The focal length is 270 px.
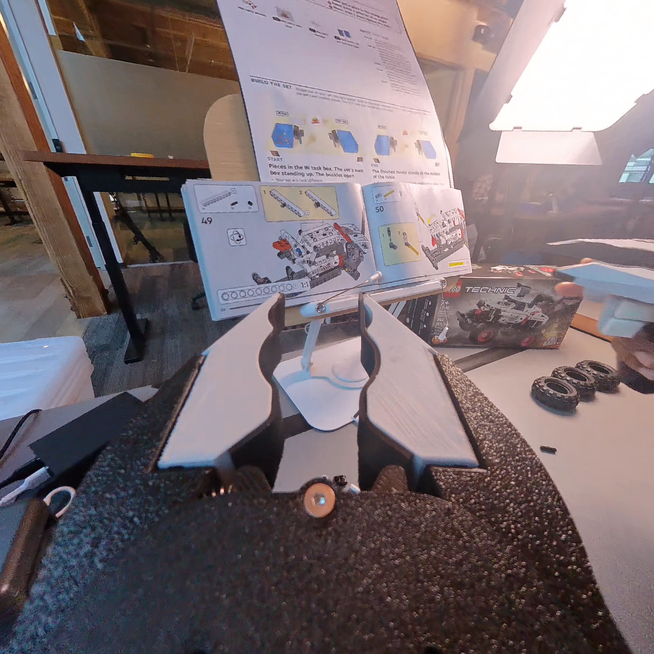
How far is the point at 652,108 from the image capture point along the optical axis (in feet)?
1.421

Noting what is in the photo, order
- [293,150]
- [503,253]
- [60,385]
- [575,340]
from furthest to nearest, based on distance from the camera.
[60,385] > [503,253] > [575,340] > [293,150]

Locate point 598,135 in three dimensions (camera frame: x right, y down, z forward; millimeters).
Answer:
(503, -355, 508)

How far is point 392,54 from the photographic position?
1.244 feet

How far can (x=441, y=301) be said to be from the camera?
1.624 ft

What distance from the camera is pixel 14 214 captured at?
4.916m

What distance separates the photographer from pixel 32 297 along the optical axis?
2.306 m

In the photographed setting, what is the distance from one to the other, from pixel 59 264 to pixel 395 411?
253.2 cm

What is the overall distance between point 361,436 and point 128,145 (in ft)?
12.556

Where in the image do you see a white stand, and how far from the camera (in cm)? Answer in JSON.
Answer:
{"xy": [318, 389], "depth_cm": 41.7}

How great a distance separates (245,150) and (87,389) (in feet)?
3.727

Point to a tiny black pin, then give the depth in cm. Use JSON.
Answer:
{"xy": [547, 449], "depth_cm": 33.5}

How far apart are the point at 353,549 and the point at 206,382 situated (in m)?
0.059

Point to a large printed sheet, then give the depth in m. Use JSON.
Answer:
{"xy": [336, 88], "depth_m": 0.324}

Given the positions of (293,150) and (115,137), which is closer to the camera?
(293,150)

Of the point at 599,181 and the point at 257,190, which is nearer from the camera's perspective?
the point at 257,190

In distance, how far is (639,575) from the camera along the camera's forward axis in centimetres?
23.1

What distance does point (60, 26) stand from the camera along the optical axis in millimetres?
2267

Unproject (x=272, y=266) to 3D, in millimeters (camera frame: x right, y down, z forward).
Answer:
(-56, -61, 280)

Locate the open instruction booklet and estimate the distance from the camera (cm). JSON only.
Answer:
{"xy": [283, 244], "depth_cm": 28.4}

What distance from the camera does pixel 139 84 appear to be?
2.619m
